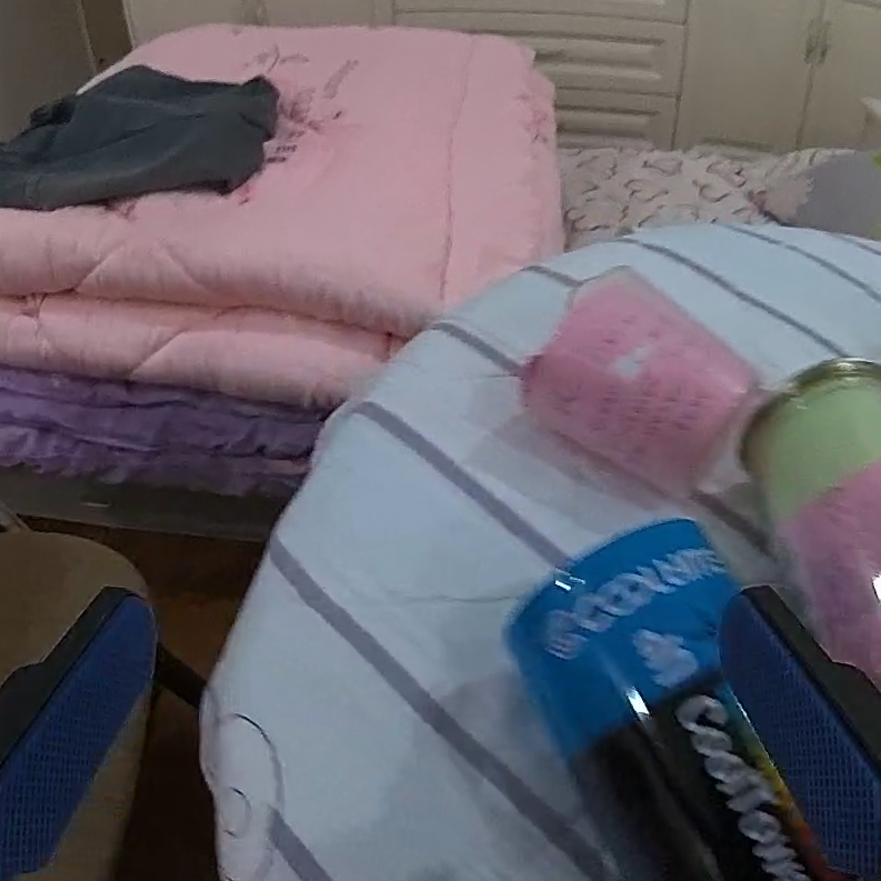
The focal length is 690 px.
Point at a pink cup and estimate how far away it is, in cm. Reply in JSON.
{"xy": [629, 379], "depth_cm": 22.2}
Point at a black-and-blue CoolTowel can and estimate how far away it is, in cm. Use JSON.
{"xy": [716, 860], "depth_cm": 10.9}
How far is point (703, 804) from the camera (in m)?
0.117
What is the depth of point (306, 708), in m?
0.194
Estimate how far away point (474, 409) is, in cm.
28.0
